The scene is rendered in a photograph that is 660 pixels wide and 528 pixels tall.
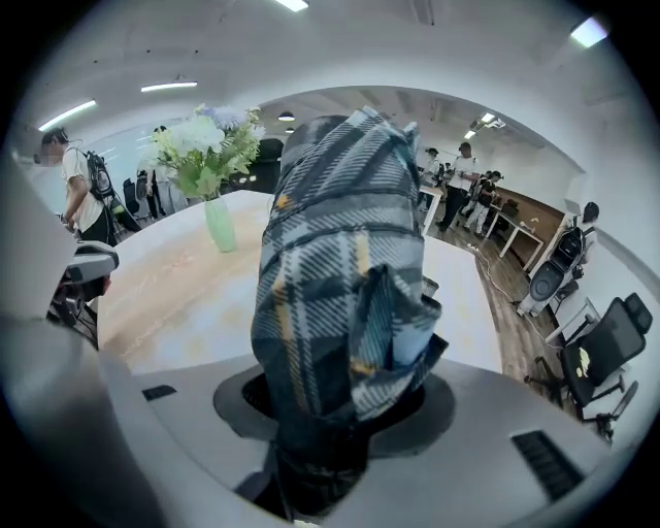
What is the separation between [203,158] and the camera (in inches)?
6.83

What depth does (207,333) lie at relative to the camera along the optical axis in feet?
0.60

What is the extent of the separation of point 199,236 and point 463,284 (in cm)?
73.5

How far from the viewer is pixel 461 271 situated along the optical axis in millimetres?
352

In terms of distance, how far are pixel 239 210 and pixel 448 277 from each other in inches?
28.26

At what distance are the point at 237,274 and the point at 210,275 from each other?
0.06m

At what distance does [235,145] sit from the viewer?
20.6 centimetres

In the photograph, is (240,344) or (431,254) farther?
(431,254)

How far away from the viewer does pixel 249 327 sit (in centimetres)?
20.2

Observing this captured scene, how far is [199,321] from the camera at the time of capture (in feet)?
0.64

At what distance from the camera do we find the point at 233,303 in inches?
9.01

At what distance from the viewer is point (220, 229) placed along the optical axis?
297 millimetres

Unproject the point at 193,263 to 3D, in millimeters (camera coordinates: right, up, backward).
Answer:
(-326, 4, -293)

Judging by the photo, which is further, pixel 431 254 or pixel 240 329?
pixel 431 254

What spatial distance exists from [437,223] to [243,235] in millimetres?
3123

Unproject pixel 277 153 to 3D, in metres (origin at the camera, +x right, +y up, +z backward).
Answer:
(-0.383, 0.775, -0.911)

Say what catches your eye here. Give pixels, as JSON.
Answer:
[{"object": "folded plaid umbrella", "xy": [332, 258]}]

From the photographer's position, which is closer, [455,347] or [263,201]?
[455,347]
